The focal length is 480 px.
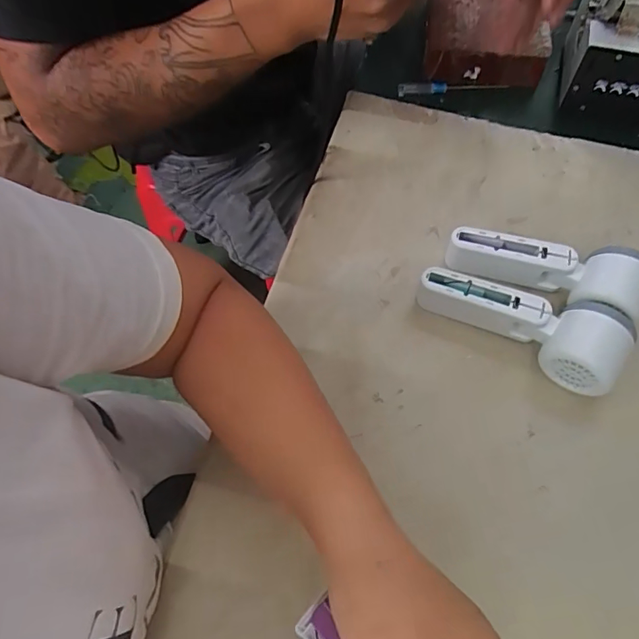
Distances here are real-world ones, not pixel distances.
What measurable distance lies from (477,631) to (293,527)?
0.165m

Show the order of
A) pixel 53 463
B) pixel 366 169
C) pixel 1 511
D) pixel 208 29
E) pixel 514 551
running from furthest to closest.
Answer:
pixel 366 169, pixel 208 29, pixel 514 551, pixel 53 463, pixel 1 511

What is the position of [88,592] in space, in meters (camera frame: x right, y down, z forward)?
(-0.095, 0.114, 0.212)

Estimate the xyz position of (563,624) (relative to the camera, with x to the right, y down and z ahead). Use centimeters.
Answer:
(16.3, 20.2, 31.0)

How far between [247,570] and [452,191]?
1.220 feet

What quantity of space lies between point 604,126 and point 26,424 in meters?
0.567

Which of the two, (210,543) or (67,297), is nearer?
(67,297)

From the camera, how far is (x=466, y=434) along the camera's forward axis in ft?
1.209

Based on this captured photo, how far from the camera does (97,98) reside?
425mm

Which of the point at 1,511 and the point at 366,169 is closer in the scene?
the point at 1,511

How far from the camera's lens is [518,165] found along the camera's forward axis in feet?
1.579

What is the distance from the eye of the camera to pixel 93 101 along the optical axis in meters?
0.427

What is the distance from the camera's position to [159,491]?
383 mm

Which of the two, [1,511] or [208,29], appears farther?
[208,29]

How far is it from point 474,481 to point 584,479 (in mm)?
85

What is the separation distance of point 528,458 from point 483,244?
174 mm

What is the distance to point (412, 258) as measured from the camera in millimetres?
435

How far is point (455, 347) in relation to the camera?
396 mm

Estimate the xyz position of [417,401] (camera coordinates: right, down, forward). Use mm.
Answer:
(80, 64, 379)

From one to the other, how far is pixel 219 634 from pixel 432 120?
492 millimetres

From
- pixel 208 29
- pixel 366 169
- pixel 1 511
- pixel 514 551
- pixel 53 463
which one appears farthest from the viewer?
pixel 366 169

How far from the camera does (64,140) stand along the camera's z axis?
47.2cm

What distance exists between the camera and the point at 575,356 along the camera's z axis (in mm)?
341
